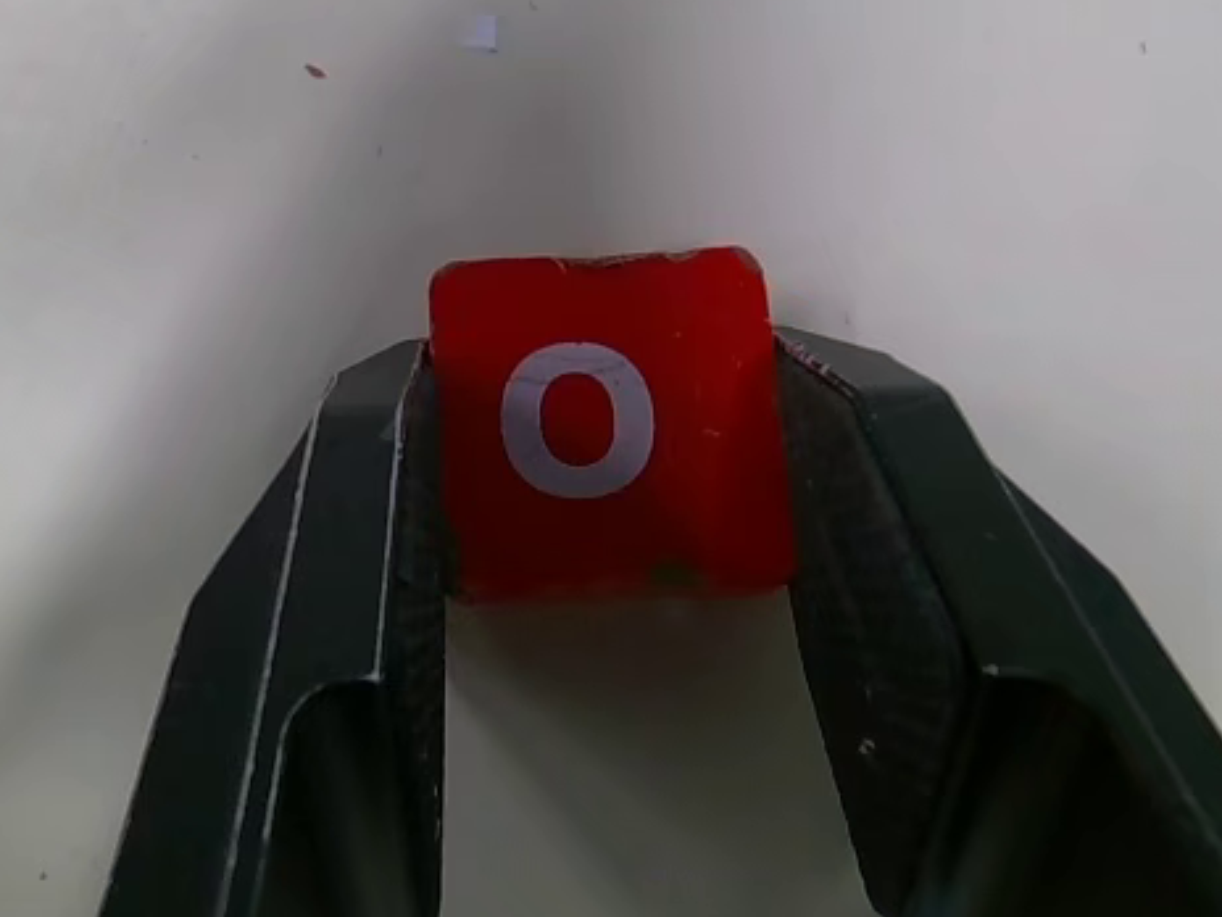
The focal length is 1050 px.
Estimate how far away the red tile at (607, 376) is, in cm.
9.6
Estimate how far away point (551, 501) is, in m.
0.09
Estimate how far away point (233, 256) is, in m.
0.11
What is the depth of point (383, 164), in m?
0.11
